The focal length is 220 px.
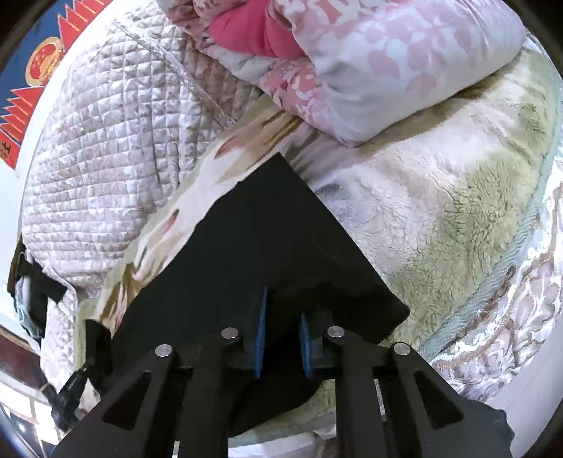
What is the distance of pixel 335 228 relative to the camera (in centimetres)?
13.7

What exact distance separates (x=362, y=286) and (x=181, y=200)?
1.230ft

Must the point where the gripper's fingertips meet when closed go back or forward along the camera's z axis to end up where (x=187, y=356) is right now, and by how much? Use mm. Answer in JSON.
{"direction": "back", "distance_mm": 63}

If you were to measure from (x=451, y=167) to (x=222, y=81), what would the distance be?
449 mm

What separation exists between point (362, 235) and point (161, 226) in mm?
378

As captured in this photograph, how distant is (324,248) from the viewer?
13.2 centimetres

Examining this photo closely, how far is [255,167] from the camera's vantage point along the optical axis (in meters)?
0.26

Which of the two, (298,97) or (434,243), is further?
(298,97)

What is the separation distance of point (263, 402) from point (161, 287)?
0.14 m

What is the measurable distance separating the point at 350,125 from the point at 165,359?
0.622 feet

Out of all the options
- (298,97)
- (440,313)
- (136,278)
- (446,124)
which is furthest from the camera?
(136,278)

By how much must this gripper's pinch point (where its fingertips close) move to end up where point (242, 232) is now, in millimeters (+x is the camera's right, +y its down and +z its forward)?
(-30, -39, 36)

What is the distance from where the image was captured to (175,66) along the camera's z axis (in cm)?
30.5

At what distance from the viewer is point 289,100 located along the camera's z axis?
0.774 feet

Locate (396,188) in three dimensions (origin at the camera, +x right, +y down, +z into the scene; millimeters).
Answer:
(79, -32, 129)

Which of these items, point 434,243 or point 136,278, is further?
point 136,278

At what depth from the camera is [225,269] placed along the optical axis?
6.15 inches

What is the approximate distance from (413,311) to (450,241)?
1.77 inches

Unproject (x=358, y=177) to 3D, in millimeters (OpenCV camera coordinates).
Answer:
(62, -46, 159)

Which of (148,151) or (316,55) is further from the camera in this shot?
(148,151)

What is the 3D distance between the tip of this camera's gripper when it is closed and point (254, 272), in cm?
2.5

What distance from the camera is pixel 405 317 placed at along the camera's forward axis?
0.10m

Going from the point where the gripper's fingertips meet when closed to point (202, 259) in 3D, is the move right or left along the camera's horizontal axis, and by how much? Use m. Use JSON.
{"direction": "left", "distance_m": 0.066}

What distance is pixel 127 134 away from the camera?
13.50 inches

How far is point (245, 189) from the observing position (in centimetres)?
19.3

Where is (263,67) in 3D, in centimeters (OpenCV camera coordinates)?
(-2.8, -29.2, 29.2)

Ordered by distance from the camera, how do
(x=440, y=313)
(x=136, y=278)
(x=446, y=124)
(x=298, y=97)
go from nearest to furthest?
(x=440, y=313) < (x=446, y=124) < (x=298, y=97) < (x=136, y=278)
